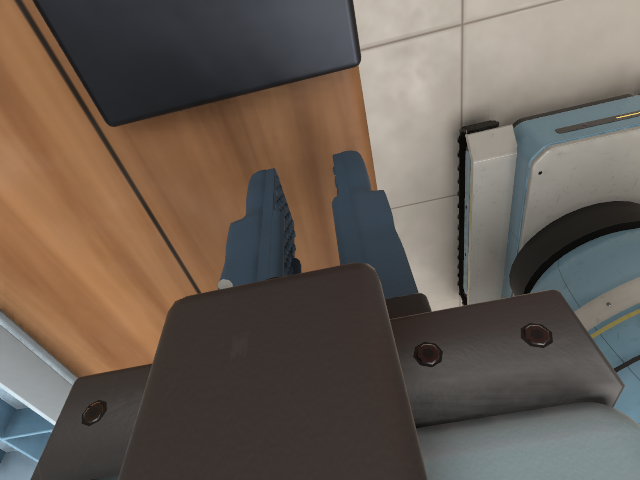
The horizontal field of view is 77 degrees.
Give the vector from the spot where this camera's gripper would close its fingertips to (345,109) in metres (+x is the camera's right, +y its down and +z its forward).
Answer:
(0.014, -0.035, 0.009)

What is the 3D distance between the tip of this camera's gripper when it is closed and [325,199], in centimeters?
3.8

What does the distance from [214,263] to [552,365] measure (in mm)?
181

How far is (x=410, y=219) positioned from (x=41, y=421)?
3.448 ft

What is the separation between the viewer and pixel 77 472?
0.214 ft

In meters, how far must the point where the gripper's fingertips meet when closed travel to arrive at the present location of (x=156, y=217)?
0.086

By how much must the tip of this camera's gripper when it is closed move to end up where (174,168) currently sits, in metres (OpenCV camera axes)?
(-0.062, -0.013, 0.022)

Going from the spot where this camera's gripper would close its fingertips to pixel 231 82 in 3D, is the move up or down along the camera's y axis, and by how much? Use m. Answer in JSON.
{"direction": "up", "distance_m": 0.038}

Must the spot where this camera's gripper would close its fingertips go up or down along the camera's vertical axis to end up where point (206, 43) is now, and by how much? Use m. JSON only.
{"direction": "up", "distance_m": 0.048}

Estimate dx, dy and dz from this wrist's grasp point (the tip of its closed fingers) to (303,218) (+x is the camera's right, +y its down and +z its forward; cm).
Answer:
(-0.5, 0.8, 4.4)

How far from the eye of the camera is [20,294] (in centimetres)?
22.2

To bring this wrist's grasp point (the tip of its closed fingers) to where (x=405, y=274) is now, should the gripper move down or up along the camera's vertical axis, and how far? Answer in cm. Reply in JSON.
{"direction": "down", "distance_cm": 2.7}

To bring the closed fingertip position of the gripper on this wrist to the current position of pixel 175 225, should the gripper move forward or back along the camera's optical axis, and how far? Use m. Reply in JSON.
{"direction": "forward", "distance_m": 0.042}

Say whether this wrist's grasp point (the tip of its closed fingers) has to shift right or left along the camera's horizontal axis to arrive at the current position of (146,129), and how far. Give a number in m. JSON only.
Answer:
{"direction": "left", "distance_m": 0.069}

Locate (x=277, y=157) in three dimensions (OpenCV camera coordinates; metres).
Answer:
(-0.019, -0.037, 0.178)

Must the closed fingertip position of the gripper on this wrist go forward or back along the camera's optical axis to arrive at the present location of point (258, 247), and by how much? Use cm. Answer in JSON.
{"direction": "back", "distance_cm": 4.3}

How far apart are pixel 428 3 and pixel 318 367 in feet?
3.168

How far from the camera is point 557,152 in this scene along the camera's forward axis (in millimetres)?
842

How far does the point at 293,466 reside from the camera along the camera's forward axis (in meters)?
0.038

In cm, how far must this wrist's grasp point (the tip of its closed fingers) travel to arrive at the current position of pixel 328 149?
3.0
